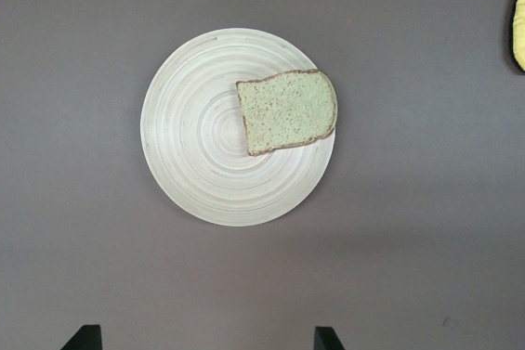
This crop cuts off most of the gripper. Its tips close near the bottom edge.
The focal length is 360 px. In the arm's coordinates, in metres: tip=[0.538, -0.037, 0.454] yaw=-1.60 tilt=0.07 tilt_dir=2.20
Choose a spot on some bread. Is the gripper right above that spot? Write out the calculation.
Bread: at (288, 108)
Going straight down, the gripper lands at: (239, 214)
Error right in the picture ≈ 0.077 m
Error up in the picture ≈ 0.165 m
Picture right, in the arm's axes = (cos(yaw), sin(yaw)) = (cos(-1.60), sin(-1.60)) = (-0.029, -1.000)
Picture up, in the arm's axes = (-sin(yaw), cos(yaw)) = (1.000, -0.029)
Move = error right * picture right + error up * picture up = 0.077 * (-0.029, -1.000) + 0.165 * (1.000, -0.029) = (0.163, -0.082) m
Target = tip + move = (0.538, -0.037) + (0.163, -0.082) = (0.701, -0.119) m
Length of the move = sqrt(0.163^2 + (-0.082)^2) = 0.182 m
Lined up (within 0.02 m)? 0.182 >= 0.02, so no
